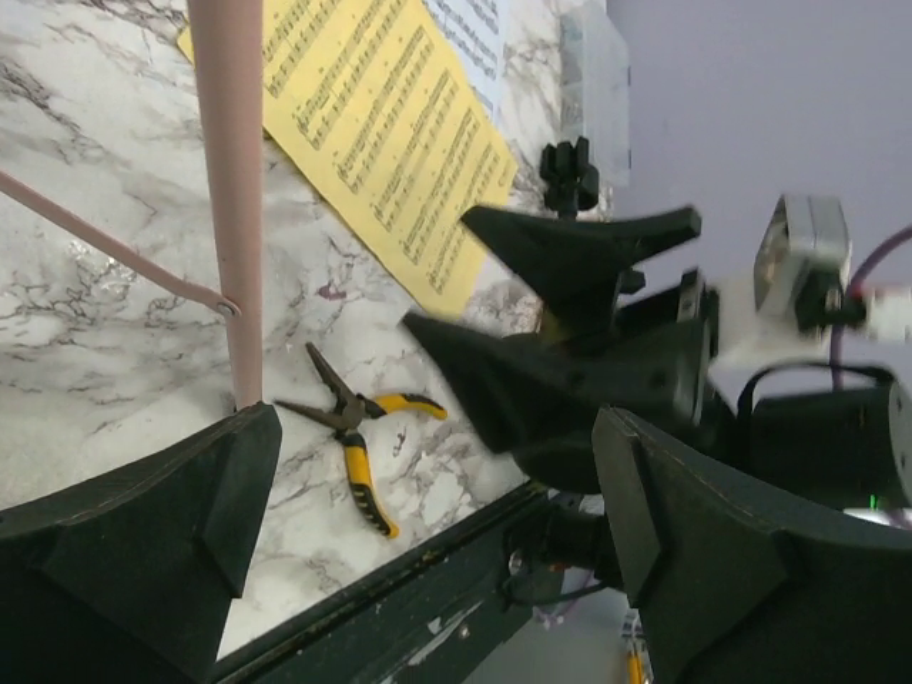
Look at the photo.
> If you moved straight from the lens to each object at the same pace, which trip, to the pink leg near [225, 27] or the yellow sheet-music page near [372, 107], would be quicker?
the pink leg
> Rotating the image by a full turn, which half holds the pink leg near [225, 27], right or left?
left
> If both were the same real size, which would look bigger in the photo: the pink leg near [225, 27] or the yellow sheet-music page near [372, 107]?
the pink leg
